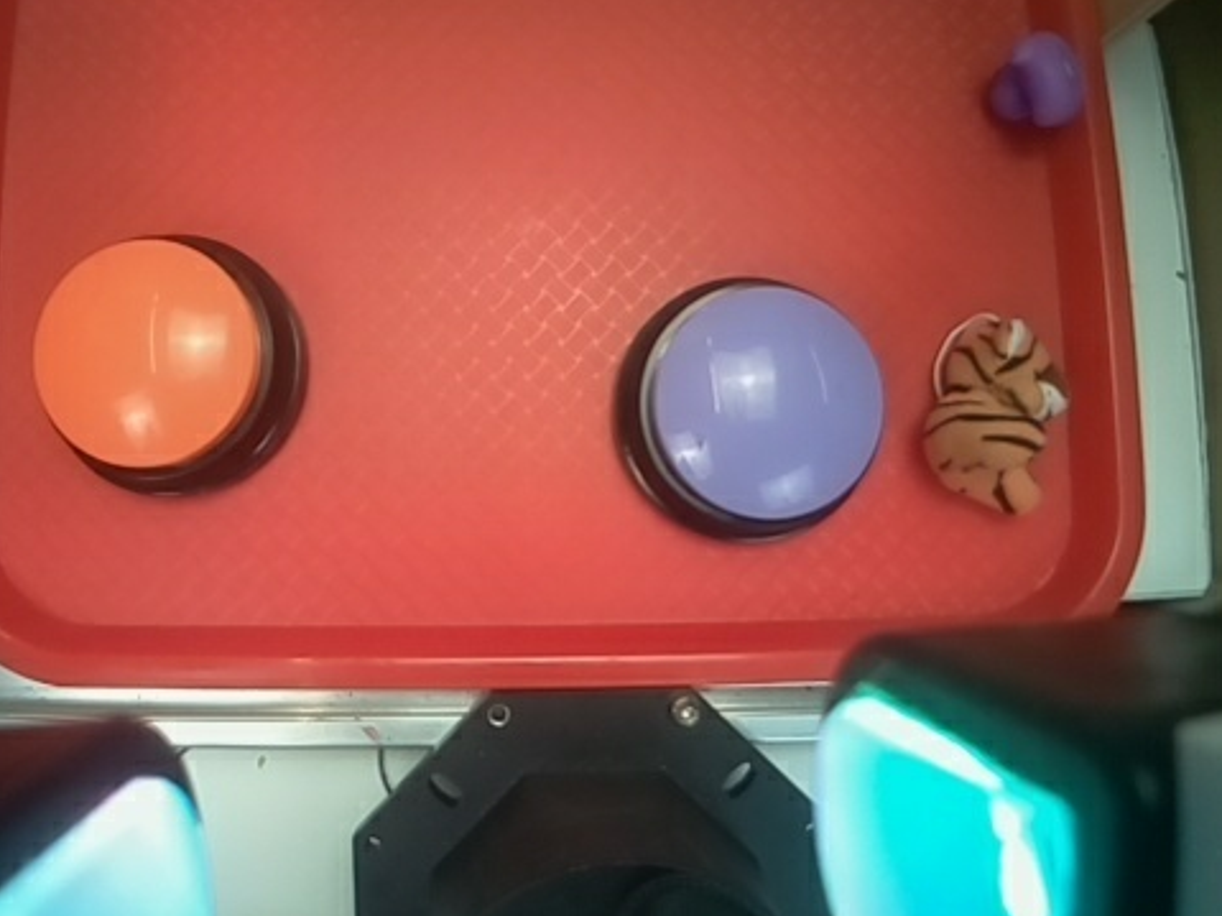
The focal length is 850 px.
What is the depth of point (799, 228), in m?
0.294
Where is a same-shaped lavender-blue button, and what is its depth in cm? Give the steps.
Position in the image: (769, 396)
Edge pixels: (623, 409), (883, 409)
Size in the image = 883 − 623 = 260 px
True size ≈ 8.0 cm
Distance from the camera = focal length × true size / size in the image = 850 × 8.0 / 260 = 26.2 cm
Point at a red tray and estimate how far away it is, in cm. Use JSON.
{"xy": [511, 123], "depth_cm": 29.5}
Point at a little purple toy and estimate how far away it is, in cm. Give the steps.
Position in the image: (1037, 85)
Edge pixels: (993, 80), (1082, 80)
Size in the image = 1082 − 993 = 89 px
True size ≈ 3.0 cm
Distance from the camera = focal length × true size / size in the image = 850 × 3.0 / 89 = 28.7 cm
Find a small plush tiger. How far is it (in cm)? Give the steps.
Position in the image: (993, 412)
Edge pixels: (970, 497), (1018, 320)
Size in the image = √((1018 − 970)² + (497 − 320)²) = 183 px
True size ≈ 6.3 cm
Distance from the camera = focal length × true size / size in the image = 850 × 6.3 / 183 = 29.3 cm
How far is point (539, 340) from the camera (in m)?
0.291
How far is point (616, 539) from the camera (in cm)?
28.6
